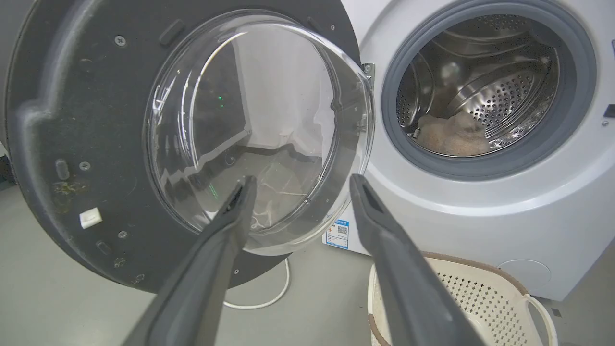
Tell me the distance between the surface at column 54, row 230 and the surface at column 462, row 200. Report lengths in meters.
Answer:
about 0.651 m
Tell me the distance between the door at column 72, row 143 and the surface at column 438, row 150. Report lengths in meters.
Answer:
about 0.750 m
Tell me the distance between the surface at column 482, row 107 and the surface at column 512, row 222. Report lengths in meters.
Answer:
about 0.404 m
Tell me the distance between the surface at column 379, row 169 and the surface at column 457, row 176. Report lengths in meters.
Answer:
about 0.164 m
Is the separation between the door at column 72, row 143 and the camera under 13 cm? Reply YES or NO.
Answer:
NO
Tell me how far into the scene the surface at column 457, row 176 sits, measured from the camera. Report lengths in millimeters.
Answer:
about 505 mm
